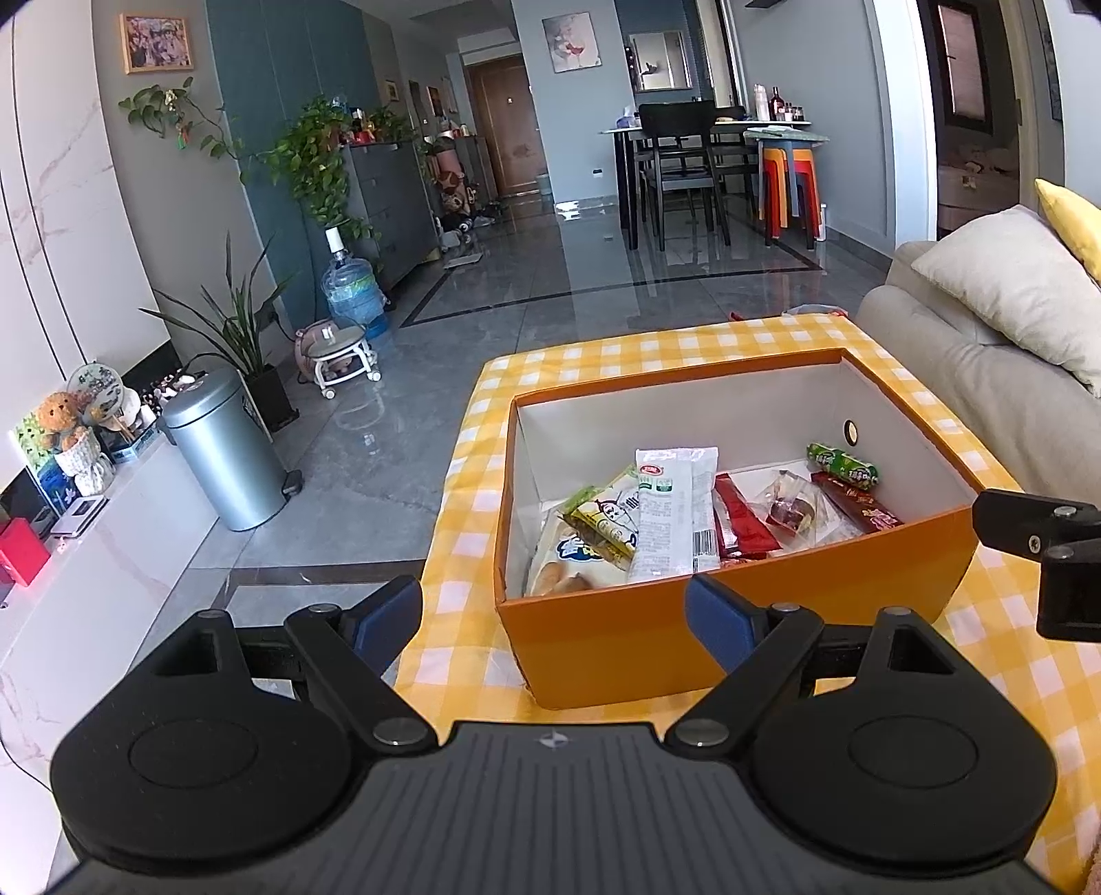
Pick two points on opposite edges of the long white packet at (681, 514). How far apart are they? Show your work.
True size ~ 5.1 cm
Edge pixels: (639, 515), (714, 514)
Size in the image = sqrt((714 - 639)**2 + (515 - 514)**2) = 75 px
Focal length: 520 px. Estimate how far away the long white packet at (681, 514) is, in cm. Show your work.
Depth = focal length * true size / size in the image = 520 * 5.1 / 75 = 35.4 cm
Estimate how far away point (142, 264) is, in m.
1.198
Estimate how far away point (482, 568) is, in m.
0.408
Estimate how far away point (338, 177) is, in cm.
209.0
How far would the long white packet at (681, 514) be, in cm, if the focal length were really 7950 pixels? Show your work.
Depth = focal length * true size / size in the image = 7950 * 5.1 / 75 = 540.6 cm
